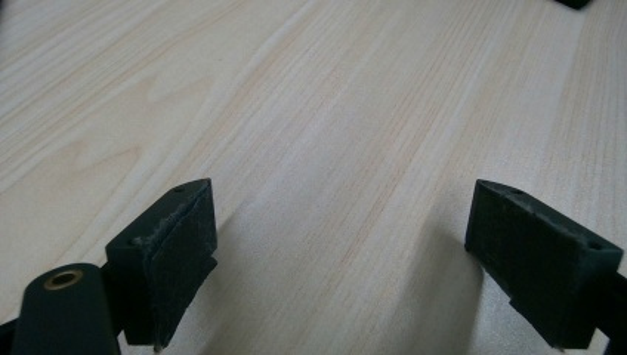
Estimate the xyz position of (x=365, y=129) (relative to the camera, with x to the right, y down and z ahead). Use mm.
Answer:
(20, -19, 125)

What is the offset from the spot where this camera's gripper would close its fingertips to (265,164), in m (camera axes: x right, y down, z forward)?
(-0.027, -0.012, 0.005)

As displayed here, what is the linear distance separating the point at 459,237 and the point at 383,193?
28 millimetres

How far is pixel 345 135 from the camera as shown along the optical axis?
0.124 metres

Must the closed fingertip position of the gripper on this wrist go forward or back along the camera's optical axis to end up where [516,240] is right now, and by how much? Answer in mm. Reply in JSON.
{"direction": "back", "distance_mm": 39}

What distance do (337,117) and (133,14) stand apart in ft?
0.388

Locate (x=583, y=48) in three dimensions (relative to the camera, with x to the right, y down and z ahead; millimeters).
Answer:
(125, -60, 148)

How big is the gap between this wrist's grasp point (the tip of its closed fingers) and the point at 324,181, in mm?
9

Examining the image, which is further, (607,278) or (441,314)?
(441,314)

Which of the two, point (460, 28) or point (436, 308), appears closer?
point (436, 308)

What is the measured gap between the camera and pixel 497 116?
0.423ft

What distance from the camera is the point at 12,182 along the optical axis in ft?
0.376

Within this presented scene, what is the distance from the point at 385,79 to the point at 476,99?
0.039m

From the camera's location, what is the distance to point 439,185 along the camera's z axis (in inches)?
4.50

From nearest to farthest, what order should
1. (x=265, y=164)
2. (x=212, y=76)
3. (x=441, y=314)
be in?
(x=441, y=314) < (x=265, y=164) < (x=212, y=76)

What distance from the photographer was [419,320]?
9.4 cm

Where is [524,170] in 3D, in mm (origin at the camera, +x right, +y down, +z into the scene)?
(77, -3, 117)

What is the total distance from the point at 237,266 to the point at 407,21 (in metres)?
0.137

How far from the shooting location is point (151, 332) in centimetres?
6.3

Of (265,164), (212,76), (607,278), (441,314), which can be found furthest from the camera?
(212,76)

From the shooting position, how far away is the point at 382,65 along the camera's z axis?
142 millimetres

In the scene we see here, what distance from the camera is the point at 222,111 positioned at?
0.425 feet

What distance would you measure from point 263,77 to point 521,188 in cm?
10.9

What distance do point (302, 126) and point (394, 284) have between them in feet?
0.218

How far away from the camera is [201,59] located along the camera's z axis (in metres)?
0.143

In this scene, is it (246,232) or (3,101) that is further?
(3,101)

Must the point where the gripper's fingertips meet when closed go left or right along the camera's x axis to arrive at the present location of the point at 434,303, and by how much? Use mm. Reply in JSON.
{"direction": "right", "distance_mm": 27}
